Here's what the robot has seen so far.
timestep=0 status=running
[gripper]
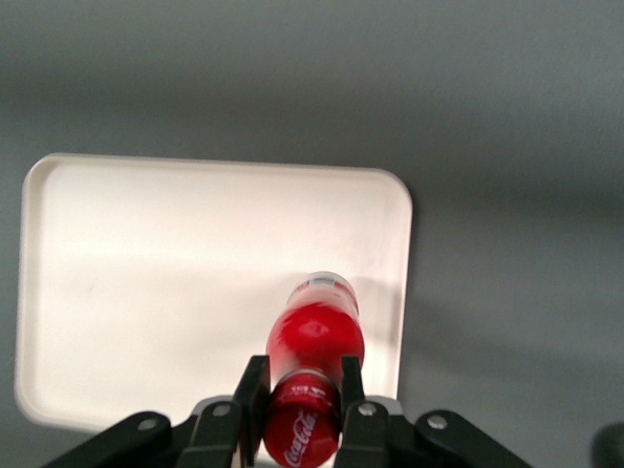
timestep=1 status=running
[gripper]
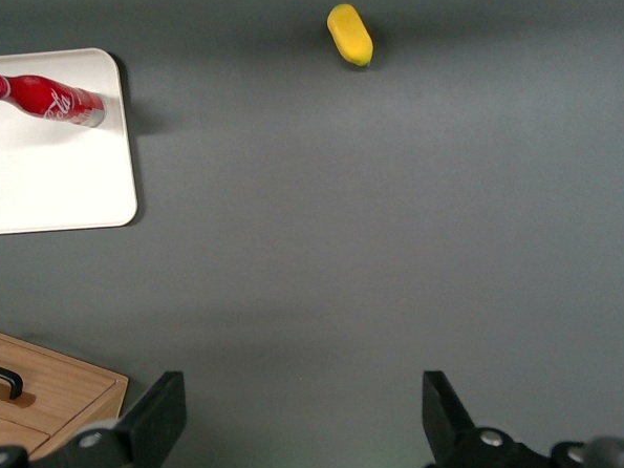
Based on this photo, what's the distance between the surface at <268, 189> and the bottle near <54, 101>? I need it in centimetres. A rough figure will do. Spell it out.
Thirty centimetres.

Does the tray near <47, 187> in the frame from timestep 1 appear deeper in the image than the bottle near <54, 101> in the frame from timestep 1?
Yes.

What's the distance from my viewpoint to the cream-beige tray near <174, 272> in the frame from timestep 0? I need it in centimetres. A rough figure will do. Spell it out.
Thirty-nine centimetres.

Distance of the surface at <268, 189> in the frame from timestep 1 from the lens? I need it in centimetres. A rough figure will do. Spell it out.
Sixty-three centimetres.

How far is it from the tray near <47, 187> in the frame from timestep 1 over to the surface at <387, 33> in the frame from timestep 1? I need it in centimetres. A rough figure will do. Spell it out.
Fifty-eight centimetres.

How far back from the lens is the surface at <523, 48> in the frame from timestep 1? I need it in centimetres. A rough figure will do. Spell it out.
Fifty-eight centimetres.

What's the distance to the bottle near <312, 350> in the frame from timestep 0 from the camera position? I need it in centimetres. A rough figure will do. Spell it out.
Eighteen centimetres.

